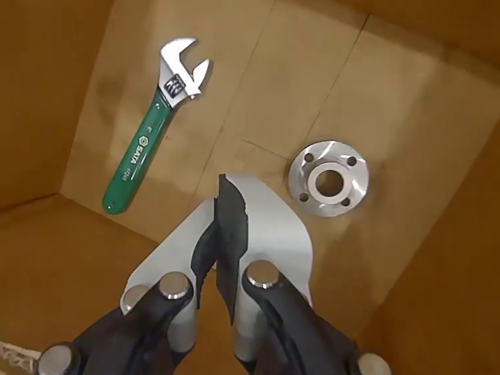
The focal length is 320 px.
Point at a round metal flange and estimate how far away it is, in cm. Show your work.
Position in the image: (328, 176)
Opposite edges: (288, 178), (368, 178)
Span in the image = 368 - 288 = 80 px
Real span: about 5.6 cm
Distance from the camera = focal length * real span / span in the image = 320 * 5.6 / 80 = 22.4 cm
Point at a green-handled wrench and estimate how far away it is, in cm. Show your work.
Position in the image: (178, 86)
Opposite edges: (127, 207), (193, 38)
Span in the image = sqrt((193 - 127)^2 + (207 - 38)^2) = 181 px
Real span: about 14.2 cm
Distance from the camera = focal length * real span / span in the image = 320 * 14.2 / 181 = 25.1 cm
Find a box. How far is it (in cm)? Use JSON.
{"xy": [465, 21], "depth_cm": 16.3}
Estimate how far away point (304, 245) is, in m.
0.096
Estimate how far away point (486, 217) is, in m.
0.181
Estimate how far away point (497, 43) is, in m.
0.168
